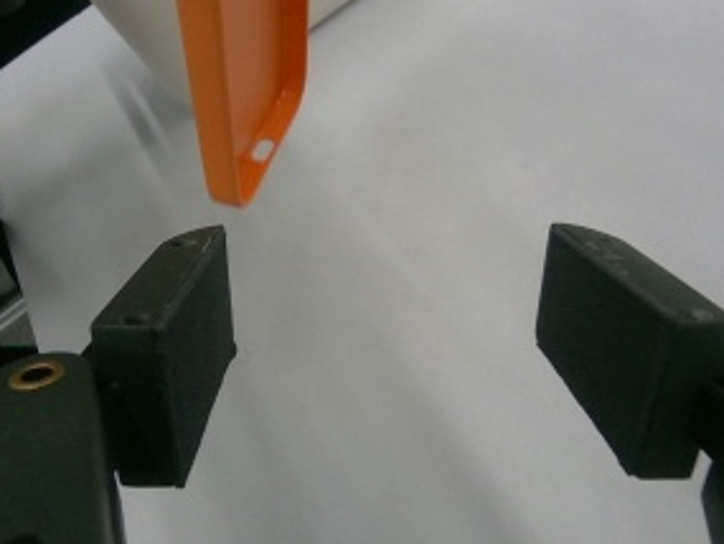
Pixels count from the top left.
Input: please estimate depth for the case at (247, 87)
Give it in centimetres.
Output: 17.4 centimetres
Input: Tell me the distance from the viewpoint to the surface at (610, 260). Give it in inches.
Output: 3.5 inches
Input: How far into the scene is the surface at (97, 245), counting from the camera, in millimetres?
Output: 319 millimetres
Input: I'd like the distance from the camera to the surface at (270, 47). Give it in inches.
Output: 7.5 inches
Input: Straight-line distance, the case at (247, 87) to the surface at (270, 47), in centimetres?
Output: 2.6 centimetres
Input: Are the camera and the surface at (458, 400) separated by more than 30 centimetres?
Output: no
